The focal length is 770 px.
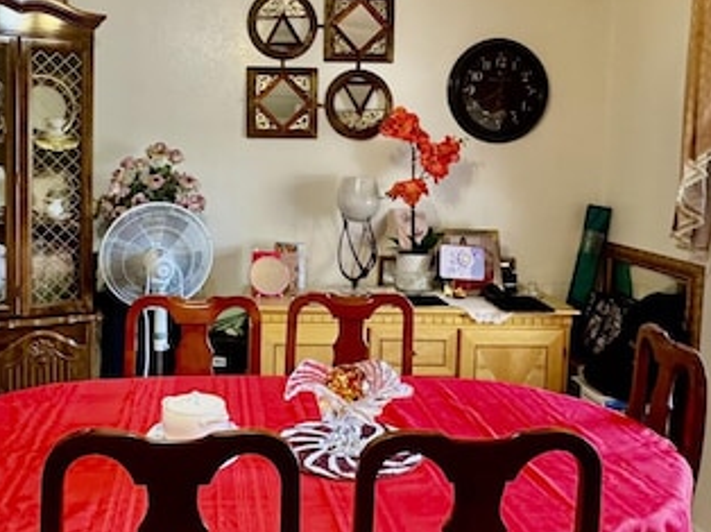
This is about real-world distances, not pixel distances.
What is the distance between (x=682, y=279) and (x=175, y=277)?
191 cm

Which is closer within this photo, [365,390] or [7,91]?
[365,390]

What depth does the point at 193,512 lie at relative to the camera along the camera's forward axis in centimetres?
120

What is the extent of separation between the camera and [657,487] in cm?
164

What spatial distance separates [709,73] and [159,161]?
2.07 metres

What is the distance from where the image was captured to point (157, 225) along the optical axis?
287 centimetres

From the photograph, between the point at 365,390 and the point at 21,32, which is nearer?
the point at 365,390

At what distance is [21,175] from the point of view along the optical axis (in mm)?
2749

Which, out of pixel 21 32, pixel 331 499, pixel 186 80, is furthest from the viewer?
pixel 186 80

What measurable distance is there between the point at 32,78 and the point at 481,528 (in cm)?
232

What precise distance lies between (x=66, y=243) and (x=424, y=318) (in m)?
1.44

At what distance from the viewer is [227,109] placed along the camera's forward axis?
3.34 m

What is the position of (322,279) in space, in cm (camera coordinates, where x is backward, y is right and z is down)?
(-351, -16, 5)

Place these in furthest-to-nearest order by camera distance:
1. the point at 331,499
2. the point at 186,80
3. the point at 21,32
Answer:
the point at 186,80 > the point at 21,32 > the point at 331,499

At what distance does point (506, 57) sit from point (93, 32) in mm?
1815

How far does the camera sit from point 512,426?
1.97m

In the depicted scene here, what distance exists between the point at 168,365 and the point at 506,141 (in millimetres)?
1809

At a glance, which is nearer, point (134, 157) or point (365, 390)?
point (365, 390)

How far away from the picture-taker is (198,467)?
1.18 m

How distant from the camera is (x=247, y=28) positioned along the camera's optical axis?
3.30m

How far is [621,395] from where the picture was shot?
3045 millimetres

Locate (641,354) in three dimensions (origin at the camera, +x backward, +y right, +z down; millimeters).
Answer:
(-2135, 763, 229)

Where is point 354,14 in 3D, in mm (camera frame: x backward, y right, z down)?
(-3359, -10, -1128)
